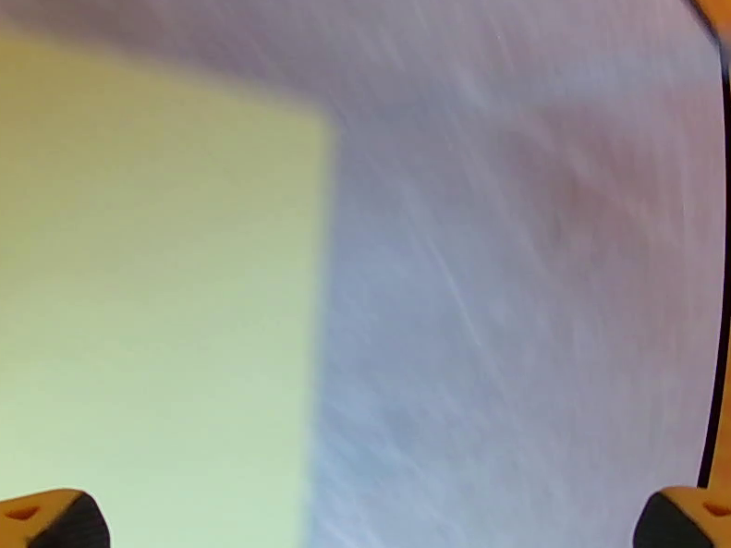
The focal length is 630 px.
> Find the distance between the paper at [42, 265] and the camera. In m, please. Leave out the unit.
0.150
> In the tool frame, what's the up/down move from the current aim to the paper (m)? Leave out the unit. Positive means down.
-0.003
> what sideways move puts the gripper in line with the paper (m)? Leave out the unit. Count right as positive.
-0.075
